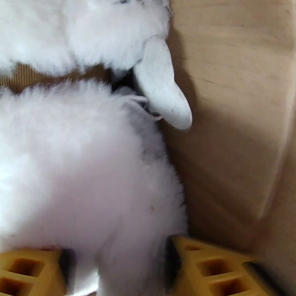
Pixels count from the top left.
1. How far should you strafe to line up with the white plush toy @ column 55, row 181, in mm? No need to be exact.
left by 25
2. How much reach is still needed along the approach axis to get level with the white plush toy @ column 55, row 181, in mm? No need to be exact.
6
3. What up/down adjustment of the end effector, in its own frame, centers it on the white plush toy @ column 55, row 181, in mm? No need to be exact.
up by 30
